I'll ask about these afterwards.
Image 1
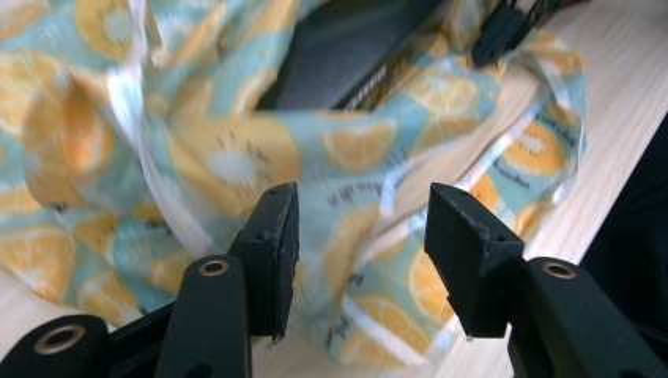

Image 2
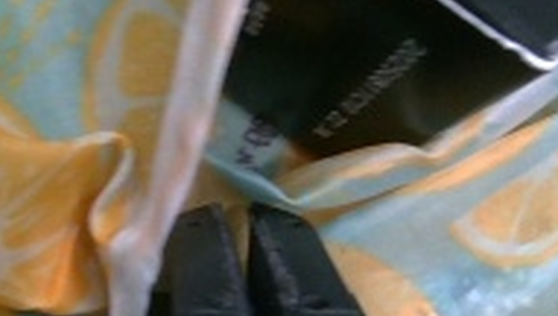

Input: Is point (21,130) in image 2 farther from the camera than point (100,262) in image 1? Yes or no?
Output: No.
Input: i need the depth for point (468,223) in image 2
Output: About 10.1cm.
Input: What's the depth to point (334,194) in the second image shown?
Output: About 9.7cm.
